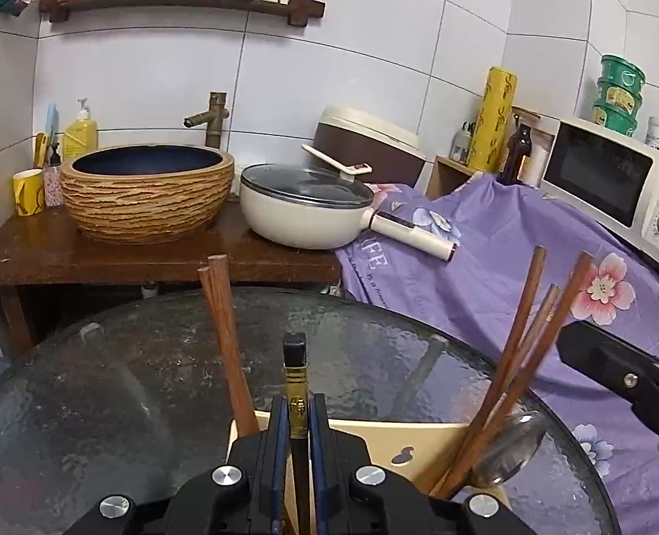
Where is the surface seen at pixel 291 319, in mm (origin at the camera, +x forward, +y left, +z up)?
(536, 56, -77)

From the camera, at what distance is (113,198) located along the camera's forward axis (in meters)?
0.549

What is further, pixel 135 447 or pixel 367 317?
pixel 367 317

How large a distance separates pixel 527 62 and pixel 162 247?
127.3 centimetres

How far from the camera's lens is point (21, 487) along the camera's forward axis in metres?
0.195

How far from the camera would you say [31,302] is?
0.586m

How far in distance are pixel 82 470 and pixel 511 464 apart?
347 millimetres

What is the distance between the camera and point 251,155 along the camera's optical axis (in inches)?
40.41

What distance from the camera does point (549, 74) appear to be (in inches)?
36.21

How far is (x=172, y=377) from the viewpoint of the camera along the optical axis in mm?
379

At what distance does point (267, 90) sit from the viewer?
95.0 cm

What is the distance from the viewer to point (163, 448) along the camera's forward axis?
29.3 centimetres

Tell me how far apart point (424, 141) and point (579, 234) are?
63.2 centimetres

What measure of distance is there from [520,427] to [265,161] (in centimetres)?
101.3

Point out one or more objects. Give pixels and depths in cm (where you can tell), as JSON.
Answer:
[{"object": "black-and-gold chopstick", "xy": [295, 368]}, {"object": "woven basin", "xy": [149, 189], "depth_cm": 56.7}, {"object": "microwave", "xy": [610, 178]}, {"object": "white lidded pan", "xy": [306, 207], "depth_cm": 66.6}, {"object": "cream plastic utensil holder", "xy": [391, 449], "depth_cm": 19.5}, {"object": "metal spoon", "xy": [509, 454], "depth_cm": 16.4}]

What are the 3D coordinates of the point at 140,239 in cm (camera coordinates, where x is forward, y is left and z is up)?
(62.6, 35.4, 6.1)

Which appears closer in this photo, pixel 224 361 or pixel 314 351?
pixel 224 361

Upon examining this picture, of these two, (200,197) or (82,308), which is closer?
(200,197)
